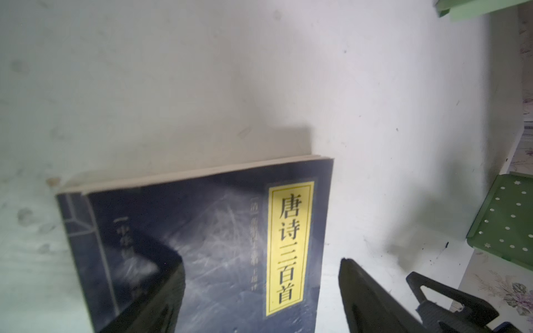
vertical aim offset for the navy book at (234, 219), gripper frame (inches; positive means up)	0.8
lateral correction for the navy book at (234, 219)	left
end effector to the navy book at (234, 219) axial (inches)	0.5
